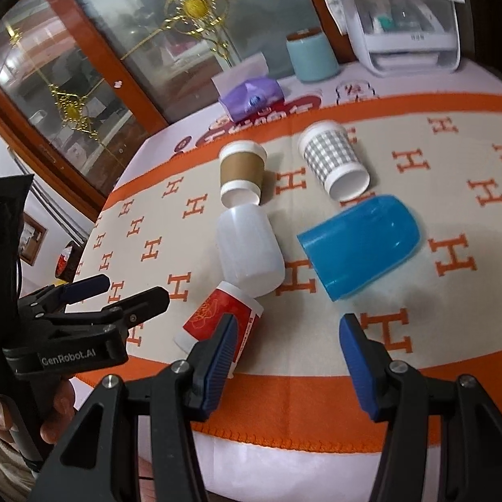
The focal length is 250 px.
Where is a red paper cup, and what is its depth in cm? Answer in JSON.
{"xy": [227, 298], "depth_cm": 22.1}
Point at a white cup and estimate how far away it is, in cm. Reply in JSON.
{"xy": [252, 261], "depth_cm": 23.5}
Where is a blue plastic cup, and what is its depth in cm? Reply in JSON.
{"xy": [371, 237], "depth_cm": 20.1}
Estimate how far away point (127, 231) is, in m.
0.454
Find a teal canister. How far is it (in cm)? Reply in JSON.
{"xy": [313, 58], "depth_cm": 44.3}
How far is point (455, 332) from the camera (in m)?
0.182
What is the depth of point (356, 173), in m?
0.255
